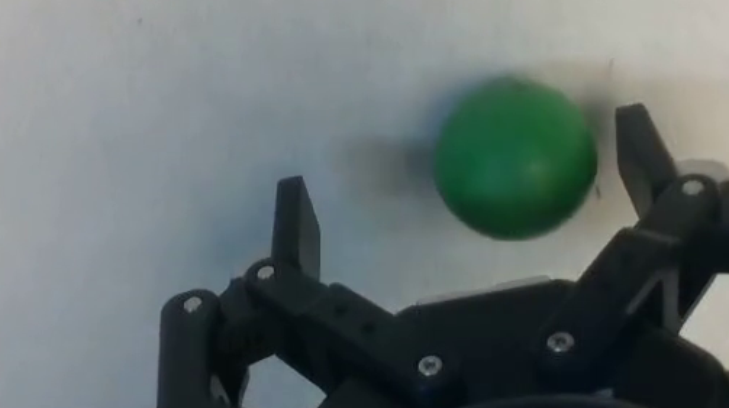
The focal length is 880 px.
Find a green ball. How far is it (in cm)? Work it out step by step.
Position in the image: (515, 148)
Edge pixels: (462, 219), (569, 100)
Size in pixels = sqrt((569 - 462)^2 + (219 - 100)^2) = 160 px
True size: about 4.1 cm
Distance from the camera = focal length * true size / size in pixels = 880 * 4.1 / 160 = 22.5 cm
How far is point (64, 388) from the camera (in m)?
0.357
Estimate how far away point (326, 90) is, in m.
0.253
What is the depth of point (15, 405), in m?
0.367
